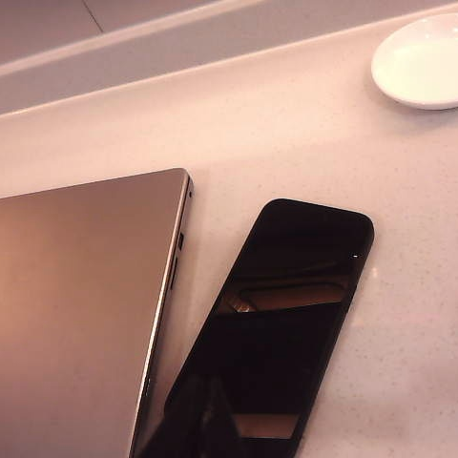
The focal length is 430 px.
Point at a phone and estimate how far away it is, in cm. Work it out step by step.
Pixel: (271, 335)
Edges: (215, 302), (333, 346)
Size in pixels = sqrt((333 - 215)^2 + (346 - 302)^2) = 126 px
True size: about 7.9 cm
Depth = focal length * true size / size in pixels = 430 * 7.9 / 126 = 27.0 cm
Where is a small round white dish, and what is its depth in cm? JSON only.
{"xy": [445, 58], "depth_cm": 34.0}
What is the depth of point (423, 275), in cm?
25.7
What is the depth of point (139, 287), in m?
0.293
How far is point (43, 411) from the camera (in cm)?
26.4
